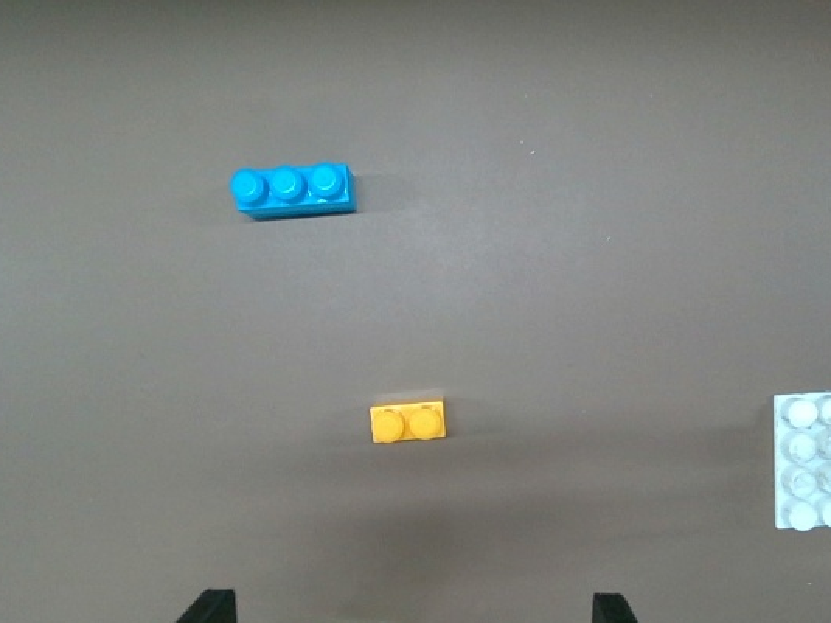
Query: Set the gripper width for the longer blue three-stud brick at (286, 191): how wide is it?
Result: 4.0 centimeters
